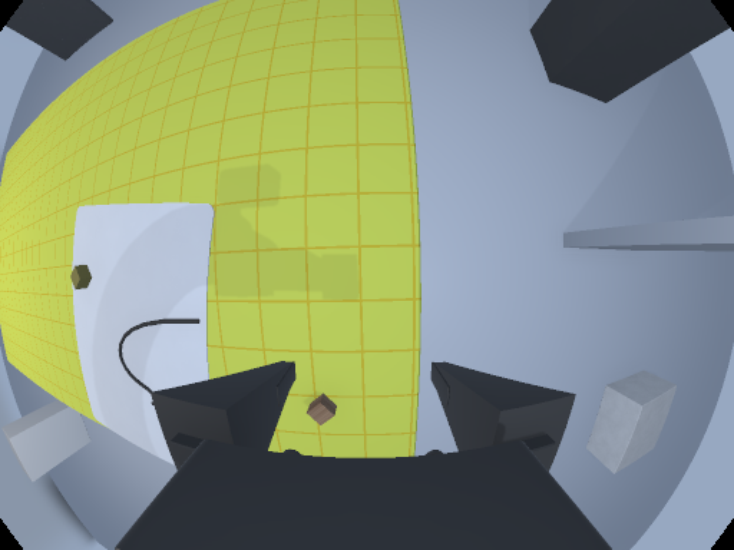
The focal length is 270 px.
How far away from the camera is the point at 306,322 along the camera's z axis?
0.27m

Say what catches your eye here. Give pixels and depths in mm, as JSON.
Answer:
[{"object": "cube", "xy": [321, 408], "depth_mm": 253}, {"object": "block", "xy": [80, 277], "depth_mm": 246}]

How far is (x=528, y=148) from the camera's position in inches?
34.43

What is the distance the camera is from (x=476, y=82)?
860 mm

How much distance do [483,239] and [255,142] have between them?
834 millimetres

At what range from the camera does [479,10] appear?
2.711 feet

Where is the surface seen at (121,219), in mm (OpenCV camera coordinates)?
(-338, -76, 263)

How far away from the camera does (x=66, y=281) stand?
0.27 metres

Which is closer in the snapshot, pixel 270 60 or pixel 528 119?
pixel 270 60

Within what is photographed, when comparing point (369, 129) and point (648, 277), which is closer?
point (369, 129)

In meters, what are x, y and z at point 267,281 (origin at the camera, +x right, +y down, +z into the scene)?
(-0.102, 0.007, 0.267)

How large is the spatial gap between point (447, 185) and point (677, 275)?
1657mm

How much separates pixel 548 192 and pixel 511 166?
19.1 cm

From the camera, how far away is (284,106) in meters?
0.26

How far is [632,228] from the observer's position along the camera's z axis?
1.717ft

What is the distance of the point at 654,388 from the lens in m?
0.72

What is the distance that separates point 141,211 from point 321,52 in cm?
30.2

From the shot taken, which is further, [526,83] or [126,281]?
[526,83]
